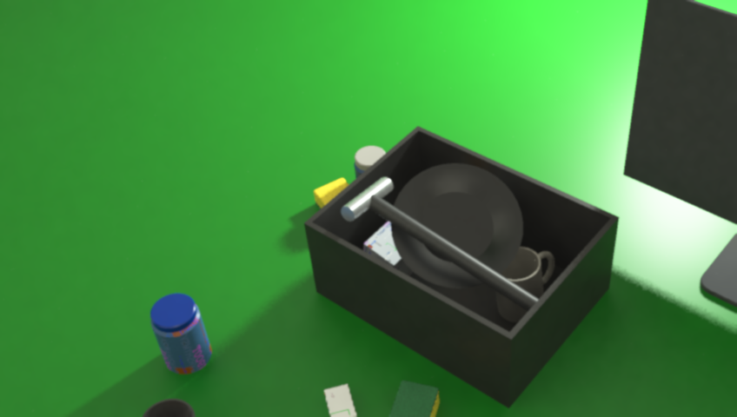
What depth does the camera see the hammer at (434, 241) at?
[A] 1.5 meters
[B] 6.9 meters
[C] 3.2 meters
A
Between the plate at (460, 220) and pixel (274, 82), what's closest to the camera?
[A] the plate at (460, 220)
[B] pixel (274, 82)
A
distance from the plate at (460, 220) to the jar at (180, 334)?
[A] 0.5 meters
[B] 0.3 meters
A
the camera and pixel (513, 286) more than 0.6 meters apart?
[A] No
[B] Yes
B
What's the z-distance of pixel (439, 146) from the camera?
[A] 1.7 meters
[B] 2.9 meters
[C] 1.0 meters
A
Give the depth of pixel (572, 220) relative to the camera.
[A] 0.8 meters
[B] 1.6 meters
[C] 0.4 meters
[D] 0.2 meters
B
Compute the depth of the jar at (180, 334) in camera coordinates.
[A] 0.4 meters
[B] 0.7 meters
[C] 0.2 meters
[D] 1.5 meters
D
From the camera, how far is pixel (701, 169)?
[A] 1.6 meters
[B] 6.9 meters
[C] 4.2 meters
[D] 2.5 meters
A
